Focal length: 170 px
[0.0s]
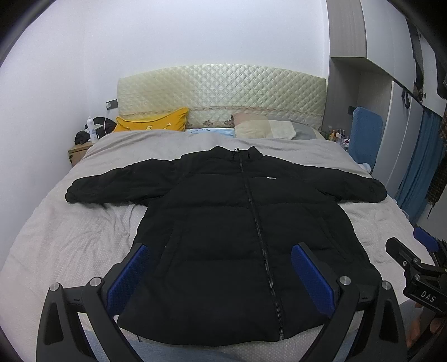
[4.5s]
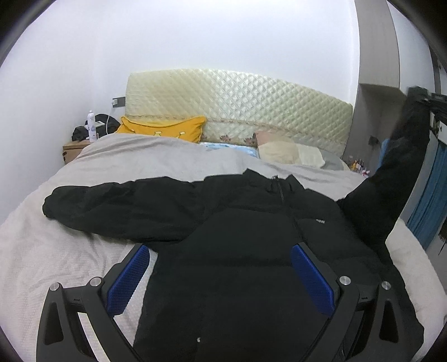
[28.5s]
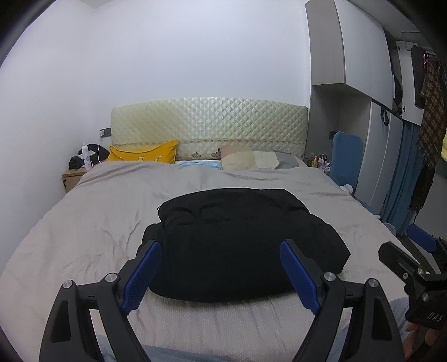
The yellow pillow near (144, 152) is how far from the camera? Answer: About 1215 millimeters
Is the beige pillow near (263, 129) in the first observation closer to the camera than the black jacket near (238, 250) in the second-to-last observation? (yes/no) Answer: No
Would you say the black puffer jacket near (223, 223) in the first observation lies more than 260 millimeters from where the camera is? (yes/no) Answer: Yes
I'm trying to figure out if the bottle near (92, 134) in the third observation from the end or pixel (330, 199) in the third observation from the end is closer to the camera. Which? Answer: Pixel (330, 199) in the third observation from the end
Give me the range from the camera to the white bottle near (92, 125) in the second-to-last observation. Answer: About 837 millimeters
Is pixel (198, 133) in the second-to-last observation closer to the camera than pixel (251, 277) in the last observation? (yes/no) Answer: No
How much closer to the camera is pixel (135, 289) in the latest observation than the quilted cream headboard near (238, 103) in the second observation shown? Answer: 956 millimeters
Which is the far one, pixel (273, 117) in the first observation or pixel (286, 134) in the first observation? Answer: Pixel (273, 117) in the first observation
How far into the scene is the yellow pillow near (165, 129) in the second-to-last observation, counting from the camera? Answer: About 972 millimeters
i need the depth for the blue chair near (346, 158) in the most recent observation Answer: About 1040 millimeters
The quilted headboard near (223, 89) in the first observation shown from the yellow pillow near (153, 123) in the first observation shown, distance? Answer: About 577 millimeters
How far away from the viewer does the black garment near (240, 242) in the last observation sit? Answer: About 343 millimeters
